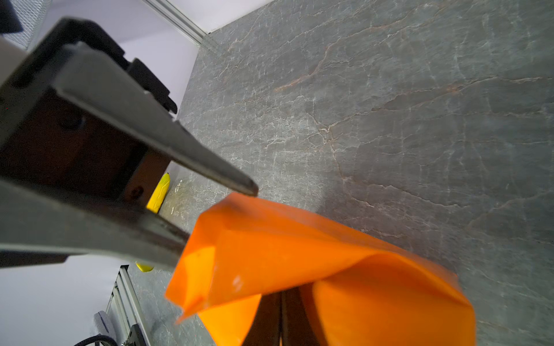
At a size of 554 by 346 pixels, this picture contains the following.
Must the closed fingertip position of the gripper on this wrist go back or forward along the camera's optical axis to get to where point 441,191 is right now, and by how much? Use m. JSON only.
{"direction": "forward", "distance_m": 0.074}

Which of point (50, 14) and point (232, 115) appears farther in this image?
point (50, 14)

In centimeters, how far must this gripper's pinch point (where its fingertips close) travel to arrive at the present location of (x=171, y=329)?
41.2

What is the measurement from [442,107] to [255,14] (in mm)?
428

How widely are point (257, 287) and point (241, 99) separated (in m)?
0.375

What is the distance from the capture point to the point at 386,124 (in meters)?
0.208

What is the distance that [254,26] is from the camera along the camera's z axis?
42.9cm

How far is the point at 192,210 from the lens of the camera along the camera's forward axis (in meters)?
0.414

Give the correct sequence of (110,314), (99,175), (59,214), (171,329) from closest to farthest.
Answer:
(59,214) < (99,175) < (171,329) < (110,314)

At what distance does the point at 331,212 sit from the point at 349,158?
0.201 feet

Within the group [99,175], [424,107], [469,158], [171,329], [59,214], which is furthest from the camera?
[171,329]

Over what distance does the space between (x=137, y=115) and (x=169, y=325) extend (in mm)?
457

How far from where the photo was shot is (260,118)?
344 millimetres

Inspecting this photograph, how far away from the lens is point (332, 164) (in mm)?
237

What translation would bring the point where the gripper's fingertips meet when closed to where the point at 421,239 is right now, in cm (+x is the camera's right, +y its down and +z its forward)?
(12.4, 0.9, 7.4)

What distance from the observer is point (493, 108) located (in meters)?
0.159

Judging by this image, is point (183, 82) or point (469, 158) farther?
point (183, 82)

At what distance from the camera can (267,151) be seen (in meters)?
0.313

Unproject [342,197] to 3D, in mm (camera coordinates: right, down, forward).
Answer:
(70, 32, 221)

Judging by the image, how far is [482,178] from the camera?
0.505 feet

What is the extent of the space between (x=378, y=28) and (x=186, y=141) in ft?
0.897

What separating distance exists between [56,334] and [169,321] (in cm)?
44.3

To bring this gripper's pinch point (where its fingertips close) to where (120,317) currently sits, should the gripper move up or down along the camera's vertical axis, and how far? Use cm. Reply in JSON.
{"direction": "down", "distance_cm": 32.3}

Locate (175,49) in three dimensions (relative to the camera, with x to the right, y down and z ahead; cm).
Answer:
(-32.4, -33.8, 59.8)

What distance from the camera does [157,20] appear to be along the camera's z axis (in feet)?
1.841

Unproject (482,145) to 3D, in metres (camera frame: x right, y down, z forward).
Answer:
(0.165, -0.016, 0.158)

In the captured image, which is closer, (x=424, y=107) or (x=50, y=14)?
(x=424, y=107)
